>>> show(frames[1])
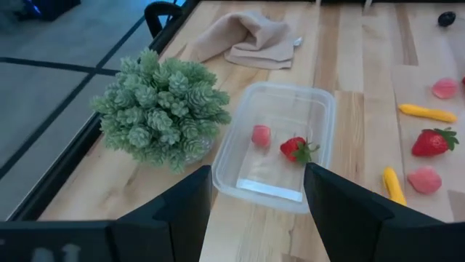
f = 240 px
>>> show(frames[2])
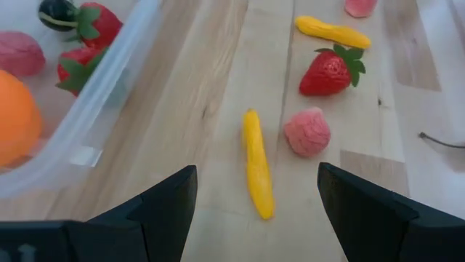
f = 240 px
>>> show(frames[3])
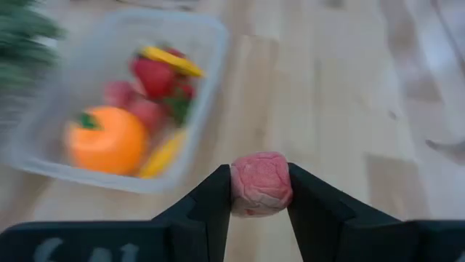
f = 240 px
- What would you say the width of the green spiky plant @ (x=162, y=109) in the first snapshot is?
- 5.3 inches
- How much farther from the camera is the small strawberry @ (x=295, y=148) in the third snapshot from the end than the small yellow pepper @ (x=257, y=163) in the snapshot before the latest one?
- 6.1 inches
